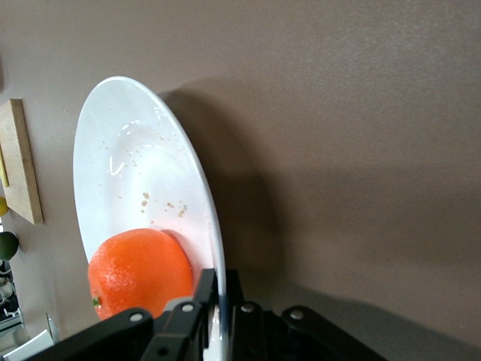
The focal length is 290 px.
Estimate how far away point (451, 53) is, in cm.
9.5
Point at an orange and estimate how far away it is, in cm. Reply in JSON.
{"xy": [139, 268], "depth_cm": 18.2}
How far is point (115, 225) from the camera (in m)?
0.275
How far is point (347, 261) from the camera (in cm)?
13.2
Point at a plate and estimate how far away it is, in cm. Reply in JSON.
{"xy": [139, 178], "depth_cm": 23.9}
